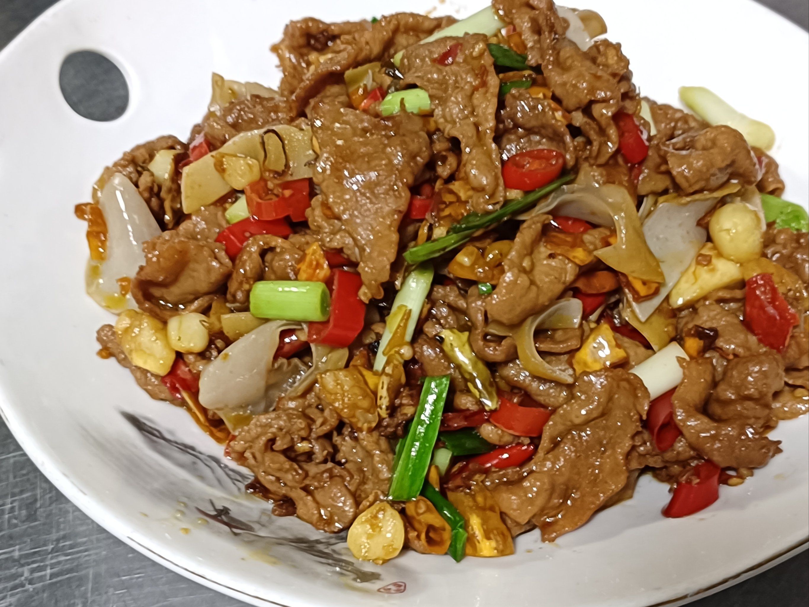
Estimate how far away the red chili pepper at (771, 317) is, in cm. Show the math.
Opposite edges: (746, 281), (786, 343)
Real span ≈ 2.4 cm
Span in pixels = √((786 - 746)² + (343 - 281)²) = 74 px
Focal length ≈ 1190 px
Depth = focal length × real span / span in pixels = 1190 × 2.4 / 74 = 38.6 cm
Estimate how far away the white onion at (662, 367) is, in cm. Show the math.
Opposite edges: (643, 384), (687, 355)
Real span ≈ 1.6 cm
Span in pixels = √((687 - 643)² + (384 - 355)²) = 53 px
Depth = focal length × real span / span in pixels = 1190 × 1.6 / 53 = 35.9 cm
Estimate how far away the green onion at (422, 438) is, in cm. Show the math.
Opposite edges: (442, 375), (400, 500)
Real span ≈ 4.0 cm
Span in pixels = √((442 - 400)² + (500 - 375)²) = 132 px
Depth = focal length × real span / span in pixels = 1190 × 4.0 / 132 = 36.1 cm
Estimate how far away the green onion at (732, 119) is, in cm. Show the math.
Opposite edges: (679, 88), (772, 145)
Real span ≈ 4.1 cm
Span in pixels = √((772 - 679)² + (145 - 88)²) = 109 px
Depth = focal length × real span / span in pixels = 1190 × 4.1 / 109 = 44.8 cm
